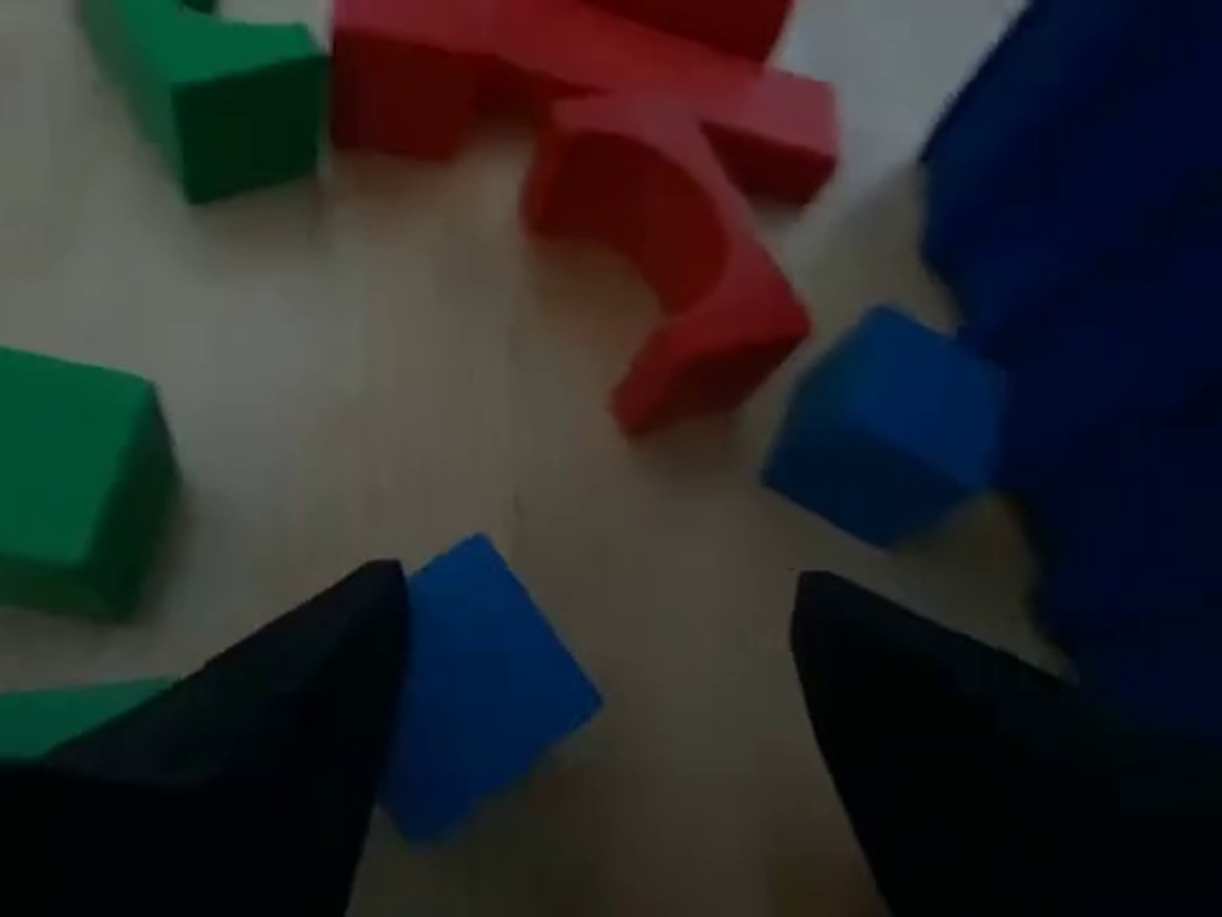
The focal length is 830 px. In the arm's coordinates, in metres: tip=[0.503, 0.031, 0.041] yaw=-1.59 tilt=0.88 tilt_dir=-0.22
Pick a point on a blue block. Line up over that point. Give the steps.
Blue block: at (487, 686)
Spot straight below the gripper: (523, 673)
Offset right in the picture ≈ -0.013 m
Offset up in the picture ≈ -0.010 m
Picture right, in the arm's axes = (cos(yaw), sin(yaw)) = (cos(-1.59), sin(-1.59)) = (-0.019, -1.000)
Picture up, in the arm's axes = (-sin(yaw), cos(yaw)) = (1.000, -0.019)
Move = offset right · picture right + offset up · picture up = -0.013 · (-0.019, -1.000) + (-0.010) · (1.000, -0.019) = (-0.010, 0.013) m
Target = tip + move = (0.503, 0.031) + (-0.010, 0.013) = (0.493, 0.044) m
Length of the move = √((-0.010)² + 0.013²) = 0.016 m
Lined up already (within 0.02 m)? 0.016 < 0.02, so yes
